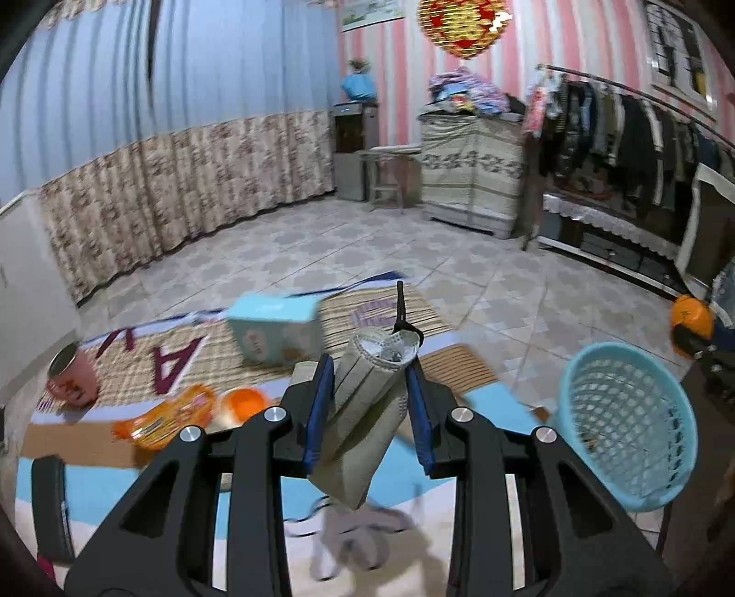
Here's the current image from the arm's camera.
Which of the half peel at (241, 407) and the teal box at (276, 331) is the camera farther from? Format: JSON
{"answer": "teal box"}
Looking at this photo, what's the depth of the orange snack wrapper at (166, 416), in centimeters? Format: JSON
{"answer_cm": 23}
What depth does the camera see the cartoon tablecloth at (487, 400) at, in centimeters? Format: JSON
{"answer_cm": 27}
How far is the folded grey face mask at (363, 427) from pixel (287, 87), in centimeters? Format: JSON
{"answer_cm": 290}
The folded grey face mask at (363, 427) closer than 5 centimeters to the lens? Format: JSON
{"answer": false}
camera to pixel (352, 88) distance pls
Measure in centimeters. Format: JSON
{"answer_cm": 223}
